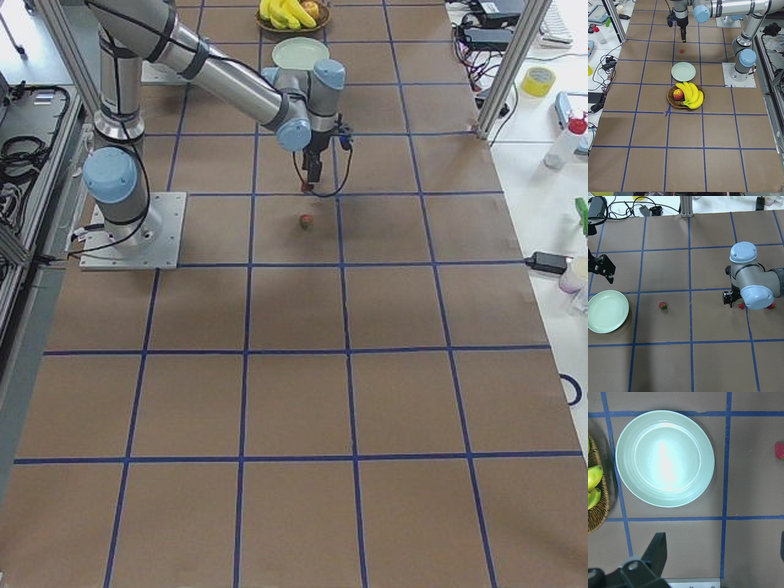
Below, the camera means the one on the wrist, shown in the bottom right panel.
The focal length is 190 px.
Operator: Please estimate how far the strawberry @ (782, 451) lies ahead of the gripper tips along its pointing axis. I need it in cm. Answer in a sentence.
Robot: Projected onto the approach axis, the distance from the fingertips to the strawberry @ (782, 451) comes to 24.7 cm.
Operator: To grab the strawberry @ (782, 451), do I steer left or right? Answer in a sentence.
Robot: Relative to the gripper, the strawberry @ (782, 451) is on the right.
